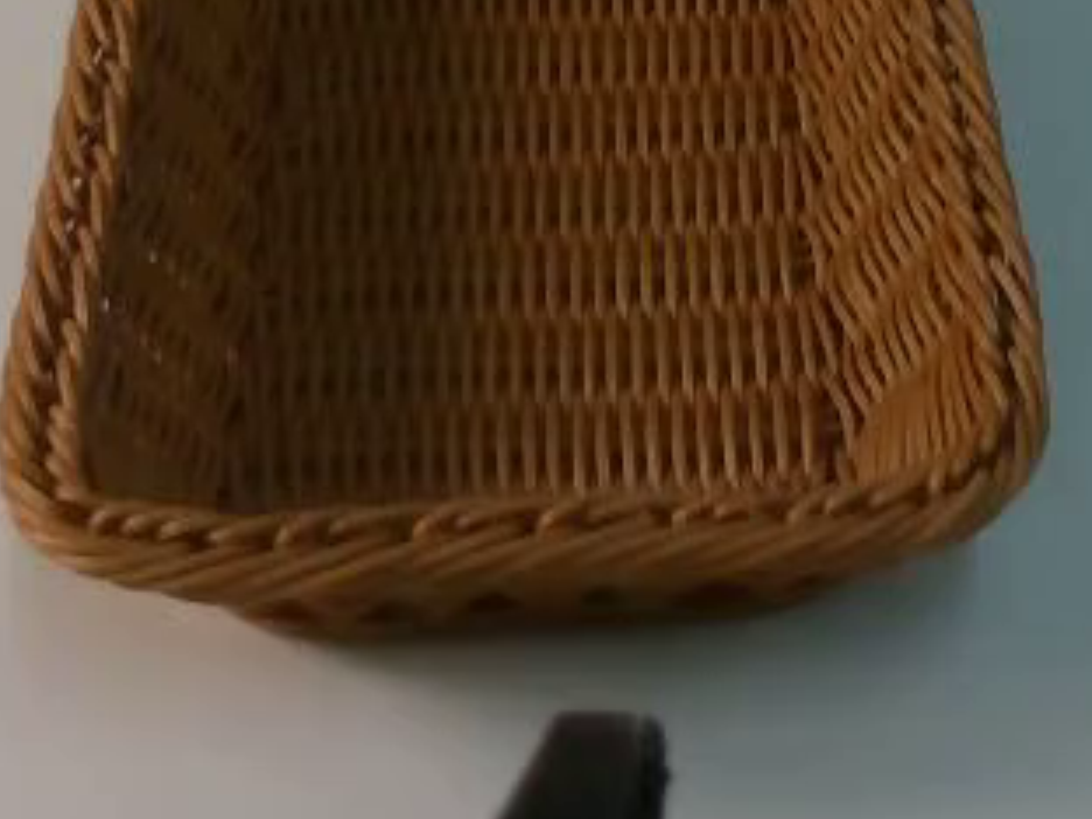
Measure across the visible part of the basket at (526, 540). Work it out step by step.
True span ≈ 20.2 cm
Edge pixels: (53, 132), (998, 121)
Span in pixels = √((998 − 53)² + (132 − 121)²) = 945 px
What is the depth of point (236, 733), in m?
0.435
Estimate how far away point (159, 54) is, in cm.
48.4
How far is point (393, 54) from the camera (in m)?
0.559
